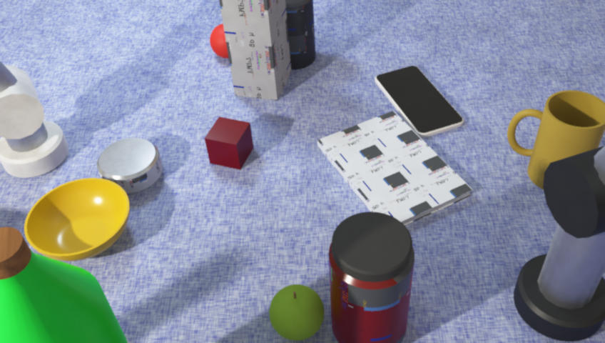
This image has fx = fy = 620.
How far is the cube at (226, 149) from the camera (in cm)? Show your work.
Real size ≈ 6.7 cm
Endpoints: (223, 166), (234, 119)
Size in the image = √((234 - 223)² + (166 - 119)²) = 48 px
Depth = focal length · real size / size in the image = 620 · 6.7 / 48 = 86.5 cm
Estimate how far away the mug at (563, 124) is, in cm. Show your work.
Real size ≈ 11.4 cm
Endpoints: (524, 155), (599, 98)
Size in the image = √((599 - 524)² + (155 - 98)²) = 94 px
Depth = focal length · real size / size in the image = 620 · 11.4 / 94 = 75.2 cm
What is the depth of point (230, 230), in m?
0.798
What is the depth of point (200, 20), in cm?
116.6
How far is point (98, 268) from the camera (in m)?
0.766
